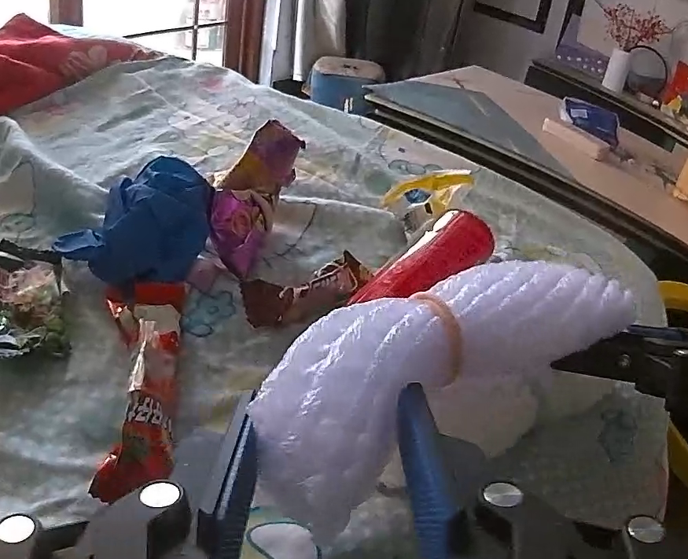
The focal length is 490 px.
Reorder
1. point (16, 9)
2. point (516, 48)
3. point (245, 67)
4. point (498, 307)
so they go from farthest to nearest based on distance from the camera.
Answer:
point (516, 48), point (245, 67), point (16, 9), point (498, 307)

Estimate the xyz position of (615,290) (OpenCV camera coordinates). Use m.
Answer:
(0.099, 0.003, 0.157)

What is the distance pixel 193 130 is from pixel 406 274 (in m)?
0.261

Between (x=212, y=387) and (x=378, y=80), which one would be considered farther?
(x=378, y=80)

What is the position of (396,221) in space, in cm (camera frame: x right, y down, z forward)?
(3.2, -3.5, 29.3)

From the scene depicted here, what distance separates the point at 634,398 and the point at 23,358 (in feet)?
0.930

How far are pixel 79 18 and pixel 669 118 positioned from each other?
239.6 cm

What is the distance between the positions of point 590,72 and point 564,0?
427mm

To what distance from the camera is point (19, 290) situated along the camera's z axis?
185mm

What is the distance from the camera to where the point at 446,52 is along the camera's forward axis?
2240 millimetres

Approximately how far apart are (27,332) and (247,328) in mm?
98

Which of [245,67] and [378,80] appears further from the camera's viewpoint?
[245,67]

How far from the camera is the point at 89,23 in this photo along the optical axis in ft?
4.634

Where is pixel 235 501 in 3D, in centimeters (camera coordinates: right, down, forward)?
(-2.0, 4.1, 8.2)

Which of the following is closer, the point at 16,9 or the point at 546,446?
the point at 546,446

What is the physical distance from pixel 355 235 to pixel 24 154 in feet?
0.725

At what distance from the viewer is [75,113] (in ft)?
1.202

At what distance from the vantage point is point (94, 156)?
0.314 m

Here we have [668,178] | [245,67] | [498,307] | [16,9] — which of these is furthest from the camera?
[245,67]

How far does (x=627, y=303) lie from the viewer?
6.15 inches

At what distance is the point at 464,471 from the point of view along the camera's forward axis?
0.084 metres

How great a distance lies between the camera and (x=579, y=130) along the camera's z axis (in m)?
0.986

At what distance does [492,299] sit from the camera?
143mm
